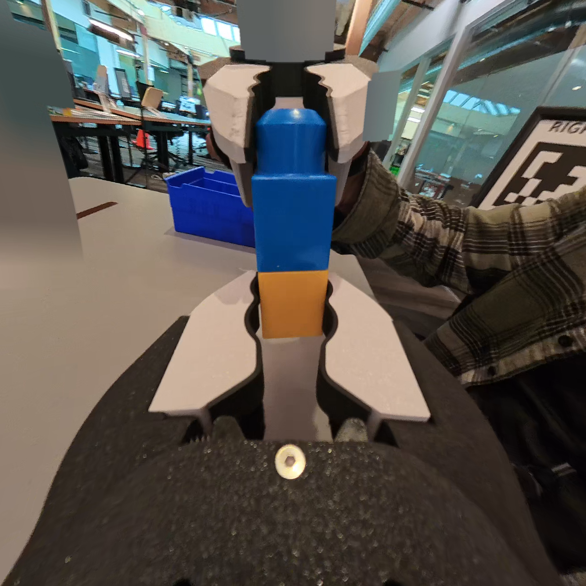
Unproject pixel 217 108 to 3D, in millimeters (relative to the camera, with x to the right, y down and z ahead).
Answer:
(-29, -71, 95)

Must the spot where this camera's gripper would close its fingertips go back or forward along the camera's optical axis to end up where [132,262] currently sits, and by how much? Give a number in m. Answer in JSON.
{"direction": "forward", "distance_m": 0.247}

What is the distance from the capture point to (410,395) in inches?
2.63

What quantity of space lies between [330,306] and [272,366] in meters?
0.199

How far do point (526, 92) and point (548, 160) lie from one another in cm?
352.5

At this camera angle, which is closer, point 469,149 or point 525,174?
point 525,174

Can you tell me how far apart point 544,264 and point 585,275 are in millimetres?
39

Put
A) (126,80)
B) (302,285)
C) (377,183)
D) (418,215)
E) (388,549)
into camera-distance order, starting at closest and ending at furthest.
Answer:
(388,549) < (302,285) < (377,183) < (418,215) < (126,80)

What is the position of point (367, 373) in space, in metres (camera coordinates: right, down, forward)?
(0.022, 0.024, 0.073)

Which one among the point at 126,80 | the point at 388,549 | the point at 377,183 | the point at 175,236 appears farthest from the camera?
the point at 126,80

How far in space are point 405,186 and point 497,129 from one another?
1203 mm

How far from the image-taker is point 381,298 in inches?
79.60

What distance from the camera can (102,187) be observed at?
638 mm

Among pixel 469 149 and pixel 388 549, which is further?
pixel 469 149

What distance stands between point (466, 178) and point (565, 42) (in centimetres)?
135.7

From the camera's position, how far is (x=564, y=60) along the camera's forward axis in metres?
2.415

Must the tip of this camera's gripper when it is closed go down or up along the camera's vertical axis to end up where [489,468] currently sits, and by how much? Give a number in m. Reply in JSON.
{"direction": "down", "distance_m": 0.047}

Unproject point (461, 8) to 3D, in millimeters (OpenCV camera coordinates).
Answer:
(2110, -3551, 3071)

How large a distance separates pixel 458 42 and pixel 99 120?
4.103 metres

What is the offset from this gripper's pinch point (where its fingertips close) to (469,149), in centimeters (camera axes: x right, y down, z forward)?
(237.3, -192.7, 316.6)

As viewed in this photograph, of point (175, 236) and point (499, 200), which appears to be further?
point (499, 200)

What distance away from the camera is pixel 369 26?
13.128ft

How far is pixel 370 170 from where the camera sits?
0.795ft

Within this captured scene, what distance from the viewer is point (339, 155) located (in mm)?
86

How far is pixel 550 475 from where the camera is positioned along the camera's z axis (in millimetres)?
224

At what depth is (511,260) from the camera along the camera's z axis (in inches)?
13.70

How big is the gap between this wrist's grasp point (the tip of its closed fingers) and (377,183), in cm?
17.7
